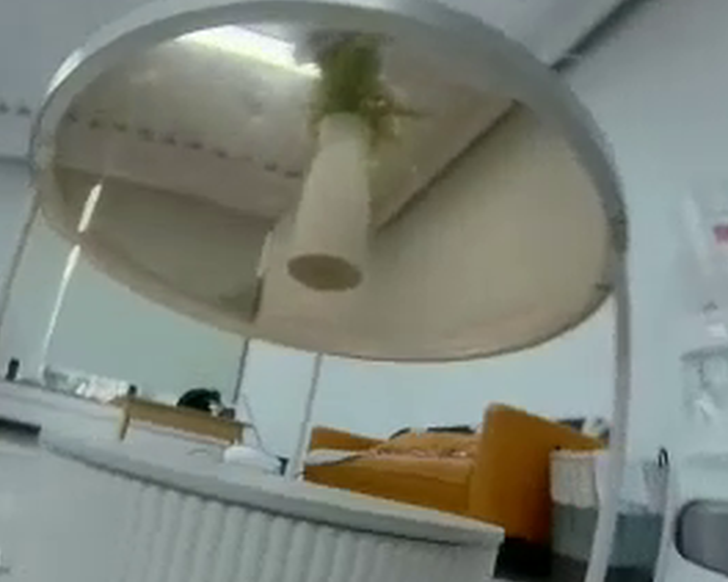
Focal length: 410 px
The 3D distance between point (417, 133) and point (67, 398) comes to 338 centimetres.
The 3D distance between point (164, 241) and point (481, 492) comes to 115 centimetres.
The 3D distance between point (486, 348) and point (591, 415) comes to 142 centimetres.
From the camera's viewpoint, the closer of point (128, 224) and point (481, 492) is point (128, 224).
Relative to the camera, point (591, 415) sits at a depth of 167 centimetres.
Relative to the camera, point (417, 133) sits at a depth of 27 centimetres.
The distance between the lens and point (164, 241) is 41 centimetres.
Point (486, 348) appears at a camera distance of 58 centimetres.
